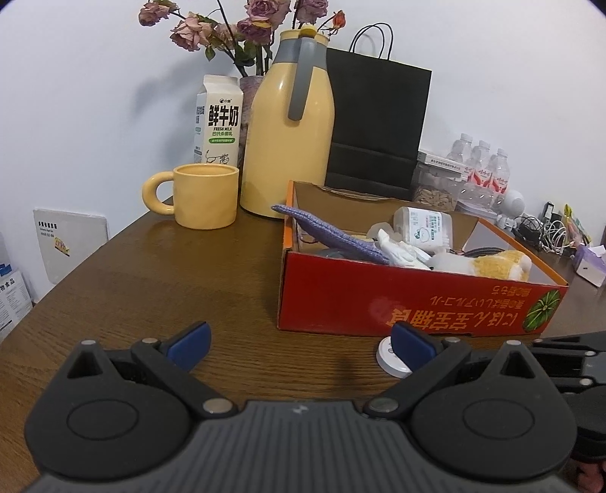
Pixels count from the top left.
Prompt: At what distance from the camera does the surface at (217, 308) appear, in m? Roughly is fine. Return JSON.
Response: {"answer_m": 0.23}

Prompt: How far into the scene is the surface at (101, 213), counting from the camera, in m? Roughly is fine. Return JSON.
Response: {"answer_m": 0.72}

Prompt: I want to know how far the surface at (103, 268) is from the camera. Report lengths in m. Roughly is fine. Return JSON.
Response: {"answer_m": 0.25}

